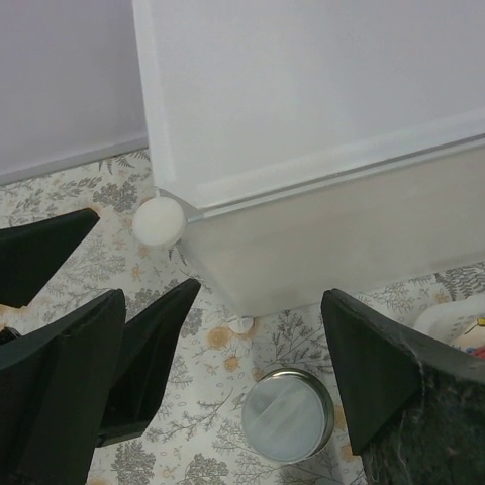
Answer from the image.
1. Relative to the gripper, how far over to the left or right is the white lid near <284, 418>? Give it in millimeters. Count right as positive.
+49
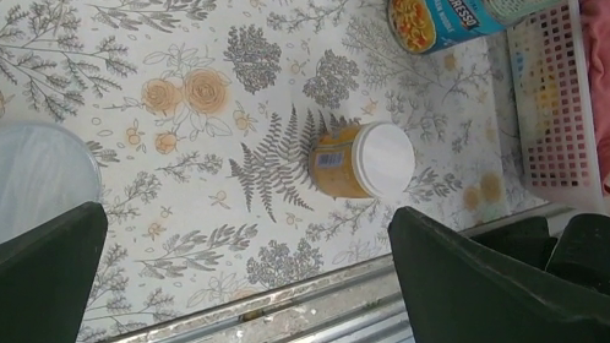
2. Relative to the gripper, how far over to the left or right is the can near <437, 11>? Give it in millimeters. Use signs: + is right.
+185
